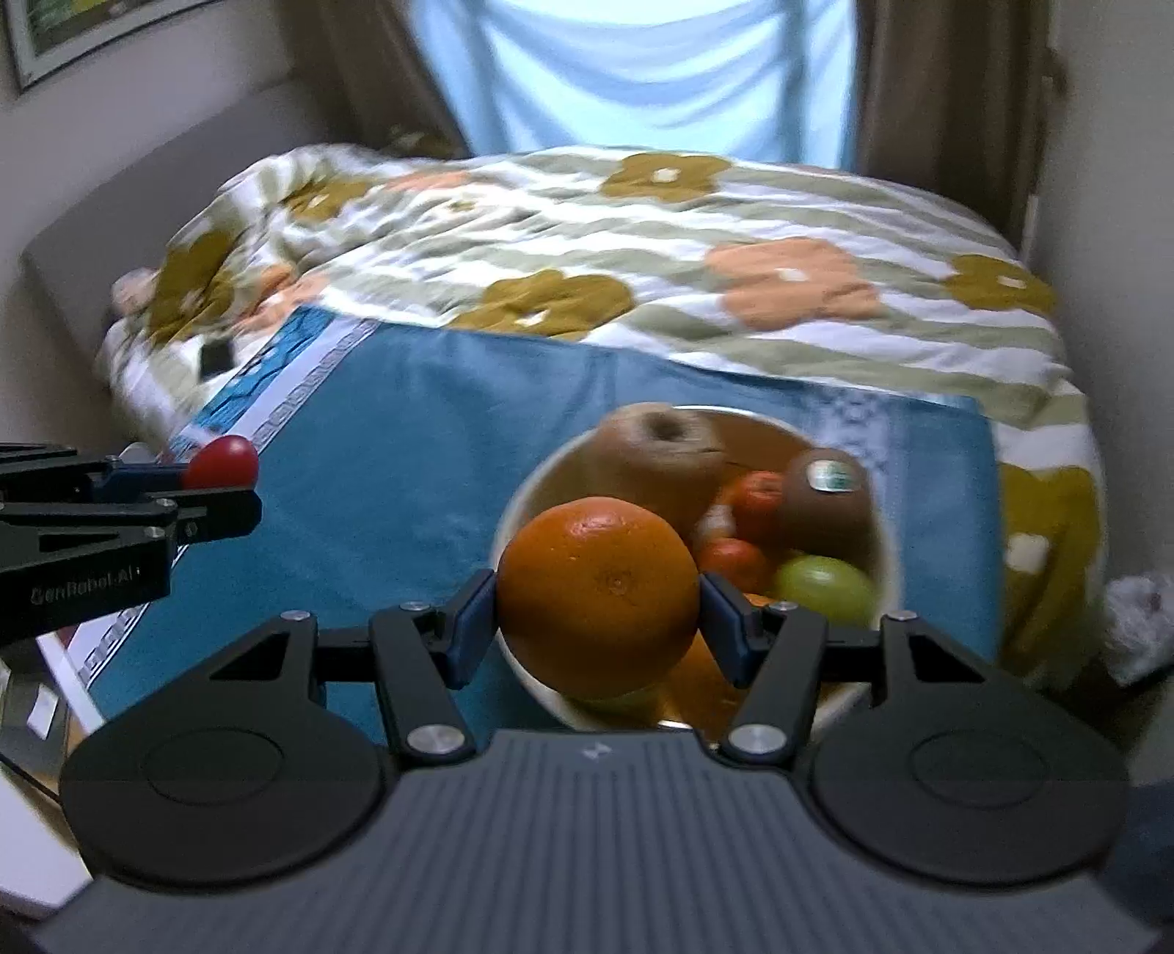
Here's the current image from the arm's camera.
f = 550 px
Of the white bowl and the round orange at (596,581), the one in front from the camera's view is the round orange.
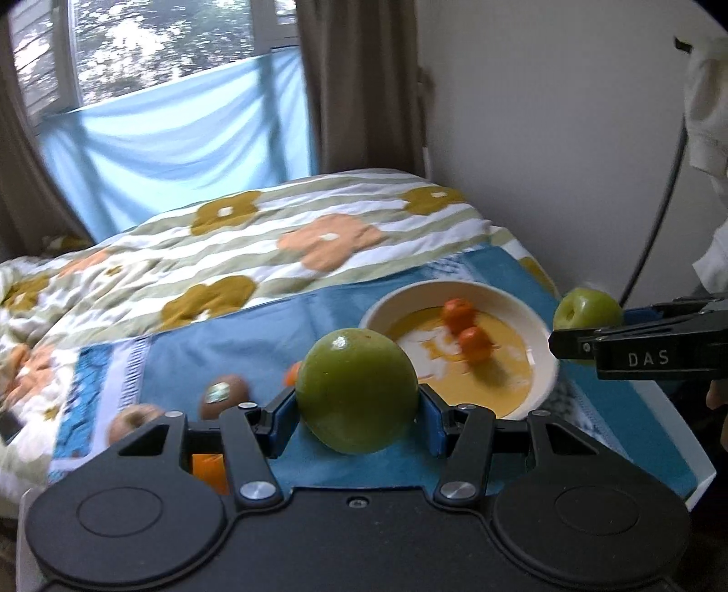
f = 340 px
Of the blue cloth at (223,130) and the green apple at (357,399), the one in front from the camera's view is the green apple.
